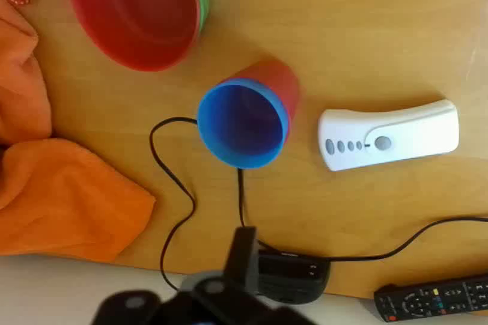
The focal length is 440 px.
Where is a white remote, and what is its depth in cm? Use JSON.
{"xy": [390, 136], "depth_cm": 40.8}
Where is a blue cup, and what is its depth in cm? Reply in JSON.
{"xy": [243, 123], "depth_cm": 42.7}
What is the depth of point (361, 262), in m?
0.547
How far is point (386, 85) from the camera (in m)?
0.418
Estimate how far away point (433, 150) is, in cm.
41.1
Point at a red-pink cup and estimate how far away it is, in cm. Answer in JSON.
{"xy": [285, 85], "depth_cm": 39.0}
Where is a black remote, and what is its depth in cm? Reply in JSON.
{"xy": [440, 298], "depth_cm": 51.4}
